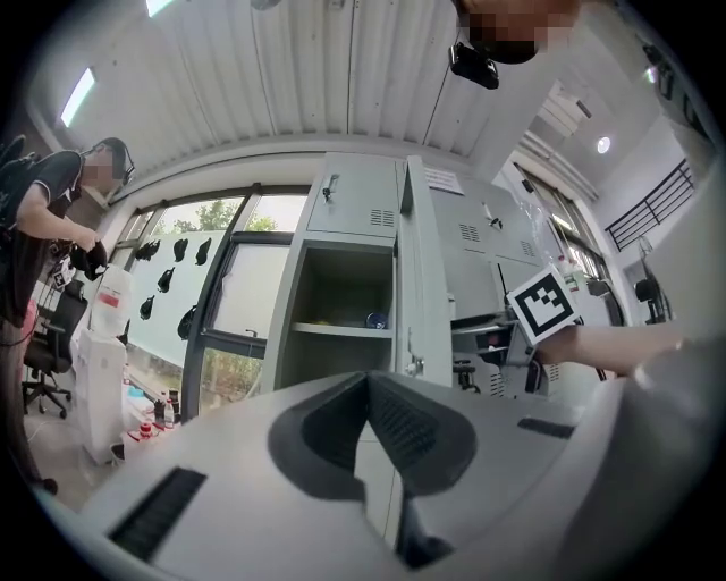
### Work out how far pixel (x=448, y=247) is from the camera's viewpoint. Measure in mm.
460 millimeters

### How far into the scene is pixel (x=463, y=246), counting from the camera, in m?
0.468 meters

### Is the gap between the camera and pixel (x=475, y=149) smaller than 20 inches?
No

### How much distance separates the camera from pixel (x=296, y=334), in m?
0.409 meters

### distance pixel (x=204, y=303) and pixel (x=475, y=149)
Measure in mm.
2718 millimeters

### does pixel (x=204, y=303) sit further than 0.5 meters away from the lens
Yes

